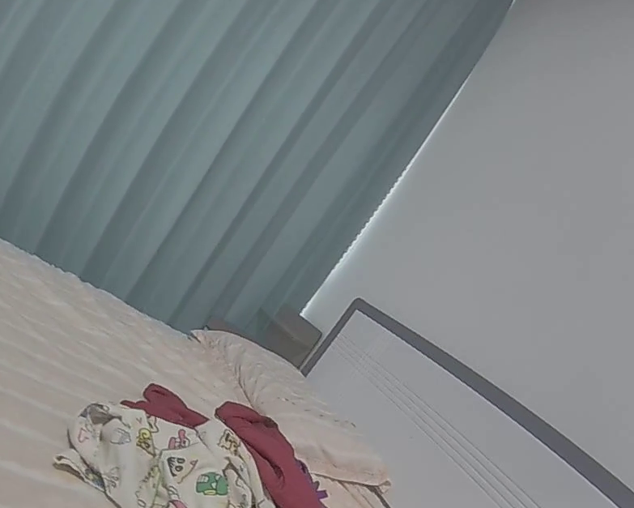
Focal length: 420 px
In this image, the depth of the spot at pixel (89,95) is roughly 139 cm.
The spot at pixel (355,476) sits 105 cm from the camera.
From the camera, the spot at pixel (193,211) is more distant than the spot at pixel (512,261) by 36 cm.
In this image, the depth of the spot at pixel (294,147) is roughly 180 cm.
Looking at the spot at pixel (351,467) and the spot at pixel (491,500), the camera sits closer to the spot at pixel (491,500).
